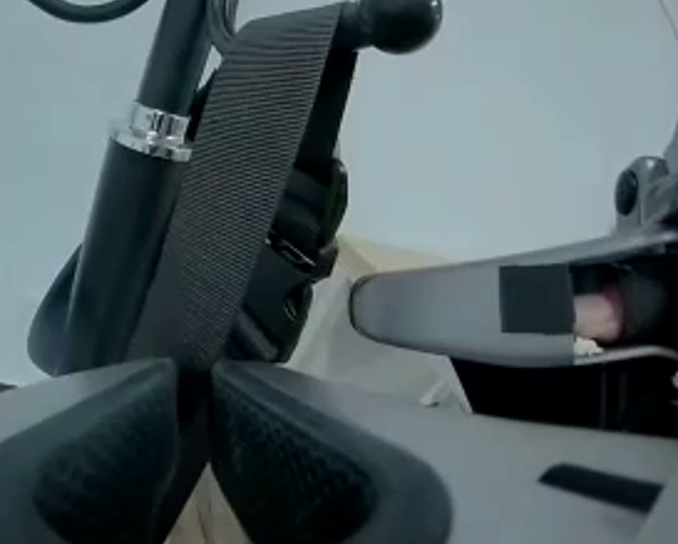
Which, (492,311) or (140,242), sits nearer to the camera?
(492,311)

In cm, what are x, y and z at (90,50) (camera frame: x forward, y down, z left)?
(50.1, -40.2, 43.7)

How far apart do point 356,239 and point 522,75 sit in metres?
0.75

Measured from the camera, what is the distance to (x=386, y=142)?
3.127 ft

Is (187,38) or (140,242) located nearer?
(187,38)

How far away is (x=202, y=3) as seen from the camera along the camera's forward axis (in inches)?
5.70

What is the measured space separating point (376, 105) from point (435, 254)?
1.824 feet

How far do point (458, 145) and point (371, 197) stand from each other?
0.32 metres

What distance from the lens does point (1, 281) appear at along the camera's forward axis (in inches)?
25.51

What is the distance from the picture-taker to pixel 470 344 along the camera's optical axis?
0.13 metres

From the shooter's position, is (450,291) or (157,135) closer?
(450,291)

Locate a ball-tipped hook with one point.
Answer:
[396, 11]

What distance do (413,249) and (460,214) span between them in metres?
0.20

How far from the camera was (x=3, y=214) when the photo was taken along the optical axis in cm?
57.4

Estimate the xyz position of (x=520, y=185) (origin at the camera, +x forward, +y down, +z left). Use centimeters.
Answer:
(135.3, -27.8, -65.3)

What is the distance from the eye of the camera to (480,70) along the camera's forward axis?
1007mm

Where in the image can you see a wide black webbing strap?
[247, 170]

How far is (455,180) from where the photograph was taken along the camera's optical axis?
1.16 metres

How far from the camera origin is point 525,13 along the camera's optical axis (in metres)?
1.00
